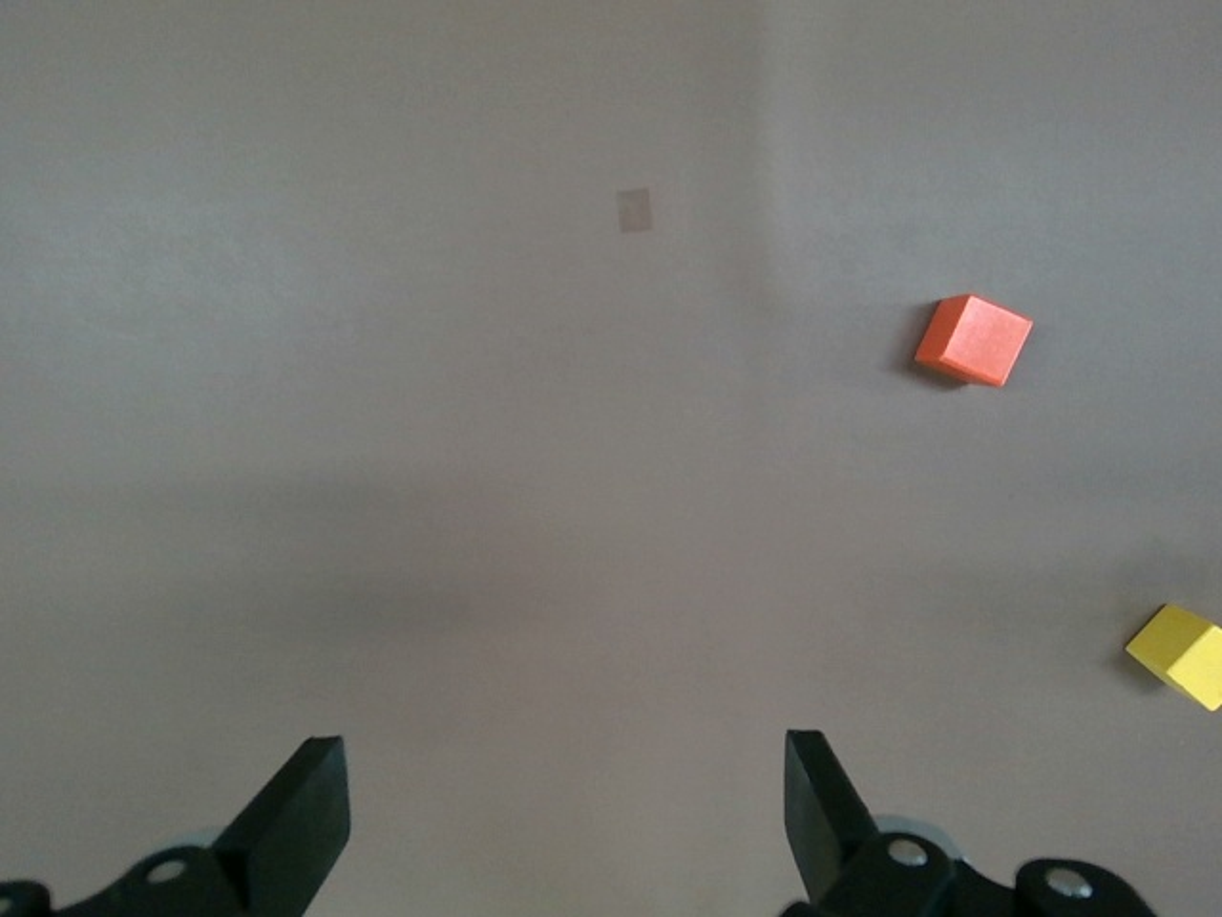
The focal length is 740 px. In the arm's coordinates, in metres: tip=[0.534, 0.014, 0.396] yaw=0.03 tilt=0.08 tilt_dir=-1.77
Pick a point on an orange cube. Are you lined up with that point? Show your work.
Orange cube: pixel (972, 339)
Spot straight below the gripper: (613, 461)
Error right in the picture: about 0.246 m
Error up in the picture: about 0.087 m
Picture right, in the arm's axes = (cos(yaw), sin(yaw)) = (cos(0.03), sin(0.03)) = (1.000, 0.030)
Picture up, in the arm's axes = (-sin(yaw), cos(yaw)) = (-0.030, 1.000)
Move = error right * picture right + error up * picture up = 0.246 * (1.000, 0.030) + 0.087 * (-0.030, 1.000) = (0.243, 0.094) m
Target = tip + move = (0.534, 0.014) + (0.243, 0.094) = (0.777, 0.108) m
Distance to move = sqrt(0.243^2 + 0.094^2) = 0.261 m
Lined up (within 0.02 m)? 0.261 >= 0.02, so no
